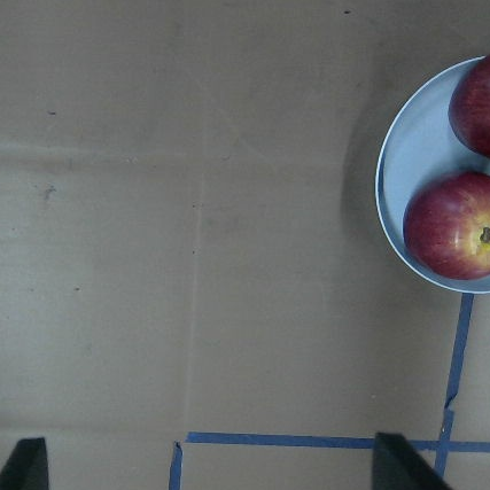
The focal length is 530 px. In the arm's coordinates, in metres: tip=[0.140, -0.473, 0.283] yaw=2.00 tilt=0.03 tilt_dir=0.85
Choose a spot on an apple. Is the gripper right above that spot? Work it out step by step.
Apple: pixel (465, 227)
Going straight down, the gripper lands at: (179, 286)
Gap right in the image ≈ 0.195 m
Gap up in the image ≈ 0.049 m
Image right, in the arm's axes = (cos(yaw), sin(yaw)) = (cos(2.00), sin(2.00)) = (-0.416, 0.909)
Image up, in the arm's axes = (-sin(yaw), cos(yaw)) = (-0.909, -0.416)
Move = gap right × image right + gap up × image up = 0.195 × (-0.416, 0.909) + 0.049 × (-0.909, -0.416) = (-0.126, 0.157) m
New position = tip + move = (0.140, -0.473) + (-0.126, 0.157) = (0.014, -0.316) m
Length of the move = √((-0.126)² + 0.157²) = 0.201 m
Lined up (within 0.02 m)? 0.201 ≥ 0.02, so no
